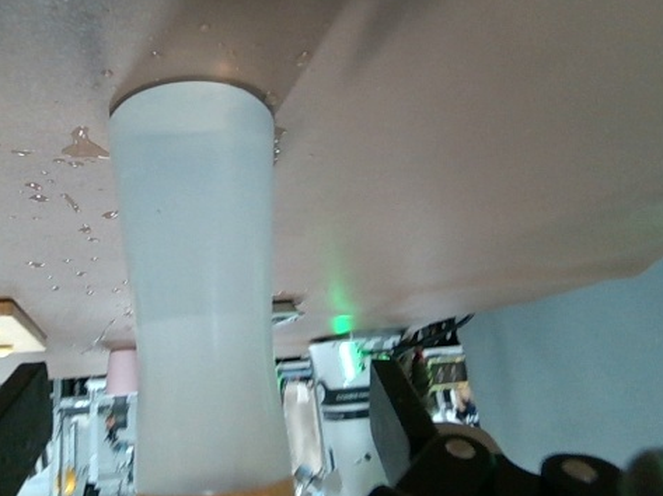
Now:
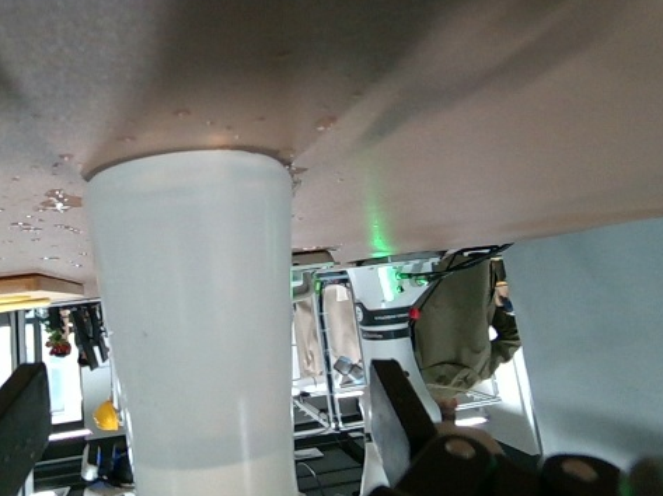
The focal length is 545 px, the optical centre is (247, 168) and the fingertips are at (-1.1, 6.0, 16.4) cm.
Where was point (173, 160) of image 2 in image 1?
[188, 90]
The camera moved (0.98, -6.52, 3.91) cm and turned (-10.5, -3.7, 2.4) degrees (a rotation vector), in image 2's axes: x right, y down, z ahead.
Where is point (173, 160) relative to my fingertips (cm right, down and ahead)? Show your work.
In image 1: (188, 90)
Lens distortion: small
Without the rotation = (188, 90) rotated by (10.5, 3.7, -2.4) degrees = (216, -13)
Shift in y = -13 - 160 = -173 px
Pixels from centre = -13 - 168 = -181 px
Depth = (focal length * move down - pixels from centre * move ahead) / shift = (545 * (-6.52) - (-181) * 3.91) / (-173) = (-3553.4 - (-707.71)) / (-173) = -2845.69 / (-173) = 16.4 cm
Right of the camera = (x - centre x) * depth / focal length = (173 - 247) * 16.4 / 545 = -2.2 cm
Down from the camera = (y - centre y) * depth / focal length = (160 - 168) * 16.4 / 545 = -0.2 cm
From the fingertips = (right, down, depth) - fingertips = (-2.2, -0.2, 16.4) - (-1.1, 6.0, 16.4) = (-1.1, -6.2, 0.0) cm
Between the fingers? no
